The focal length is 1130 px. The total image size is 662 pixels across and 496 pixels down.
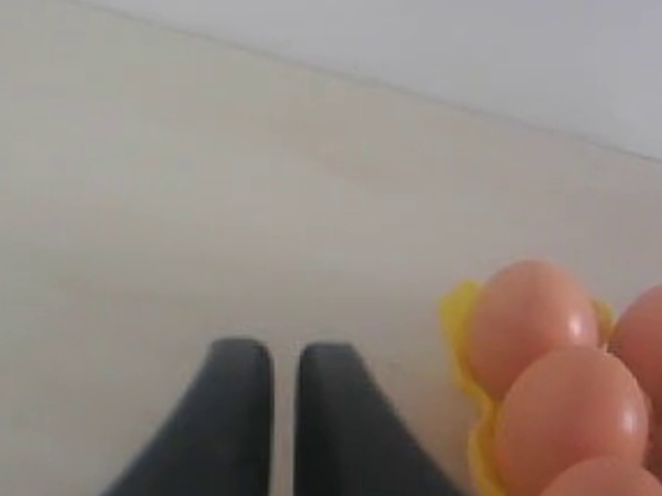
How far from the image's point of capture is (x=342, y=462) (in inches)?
3.47

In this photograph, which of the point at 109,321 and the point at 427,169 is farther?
the point at 427,169

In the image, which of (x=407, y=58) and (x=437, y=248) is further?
(x=407, y=58)

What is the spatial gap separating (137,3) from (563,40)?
0.777 feet

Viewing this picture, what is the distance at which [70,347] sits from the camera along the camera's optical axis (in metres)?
0.407

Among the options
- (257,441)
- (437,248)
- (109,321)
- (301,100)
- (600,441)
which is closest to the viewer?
(257,441)

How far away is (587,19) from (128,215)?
0.269 metres

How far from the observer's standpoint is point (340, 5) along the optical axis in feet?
2.004

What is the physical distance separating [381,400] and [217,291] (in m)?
0.354

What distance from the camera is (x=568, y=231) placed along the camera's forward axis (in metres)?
0.547

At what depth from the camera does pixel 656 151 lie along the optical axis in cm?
62.7

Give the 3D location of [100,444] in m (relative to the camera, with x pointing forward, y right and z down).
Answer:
(0.373, -0.075, 0.063)

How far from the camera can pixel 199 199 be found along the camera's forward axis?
1.647 ft

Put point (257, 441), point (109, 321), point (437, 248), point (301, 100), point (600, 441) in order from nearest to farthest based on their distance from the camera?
point (257, 441) < point (600, 441) < point (109, 321) < point (437, 248) < point (301, 100)

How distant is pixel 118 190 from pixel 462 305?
0.529 ft

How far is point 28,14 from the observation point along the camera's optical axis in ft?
2.018

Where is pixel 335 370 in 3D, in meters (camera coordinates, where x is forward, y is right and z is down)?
(0.107, 0.000, 0.011)

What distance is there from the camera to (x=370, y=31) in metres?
0.617

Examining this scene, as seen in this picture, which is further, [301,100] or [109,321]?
[301,100]

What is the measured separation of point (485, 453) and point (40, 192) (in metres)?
0.223

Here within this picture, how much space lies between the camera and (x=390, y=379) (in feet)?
1.408

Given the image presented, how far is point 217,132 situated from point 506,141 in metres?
0.160

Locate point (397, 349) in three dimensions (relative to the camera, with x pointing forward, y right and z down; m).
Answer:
(0.445, 0.026, 0.039)
